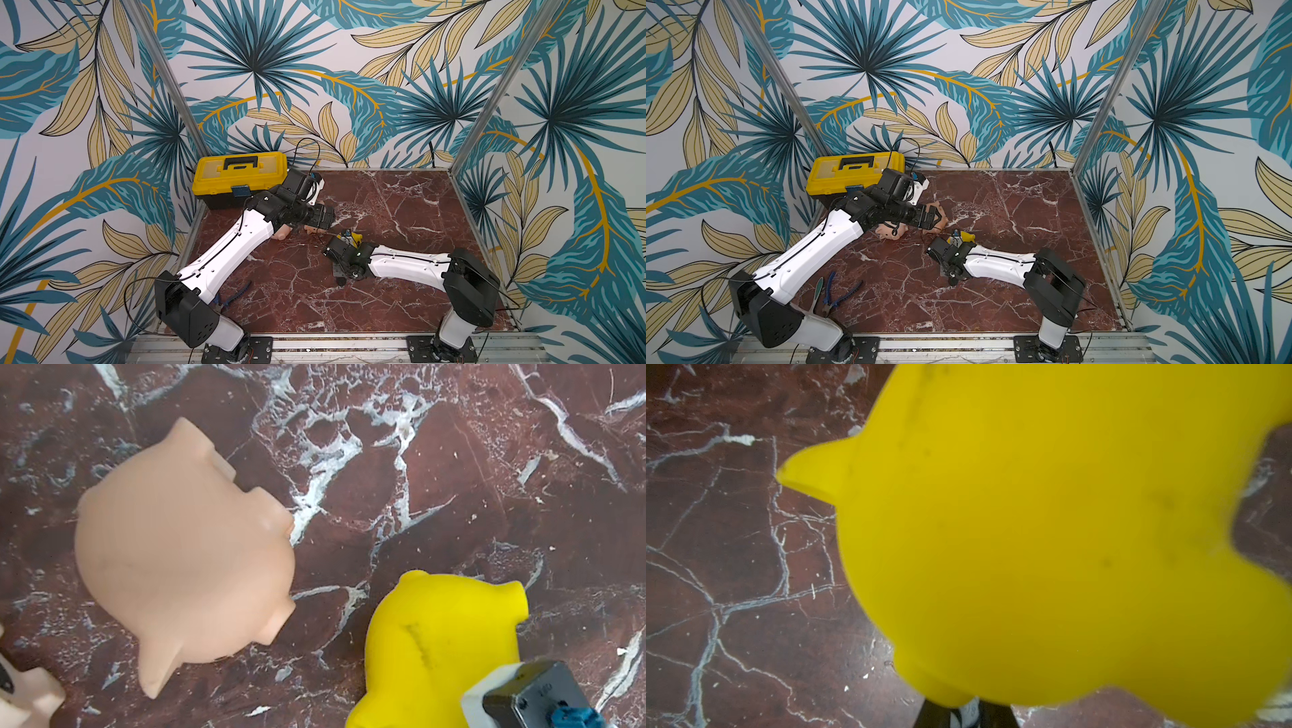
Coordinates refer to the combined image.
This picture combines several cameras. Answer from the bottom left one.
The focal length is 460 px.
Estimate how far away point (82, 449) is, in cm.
30.9
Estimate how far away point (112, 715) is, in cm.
28.7
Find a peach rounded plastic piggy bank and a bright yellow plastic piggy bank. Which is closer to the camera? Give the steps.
Peach rounded plastic piggy bank: at (182, 566), depth ≈ 21.9 cm
Bright yellow plastic piggy bank: at (430, 666), depth ≈ 25.6 cm
Compare the depths: 21.9 < 25.6
Closer to the camera: peach rounded plastic piggy bank
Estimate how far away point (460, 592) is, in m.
0.264
